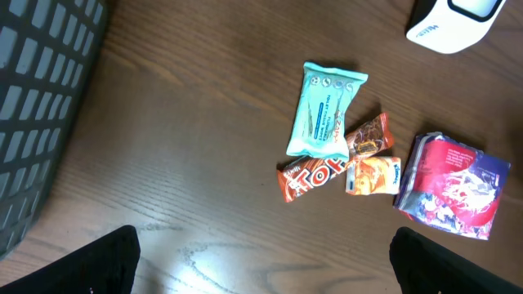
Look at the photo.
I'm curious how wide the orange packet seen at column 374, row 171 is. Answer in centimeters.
5.1
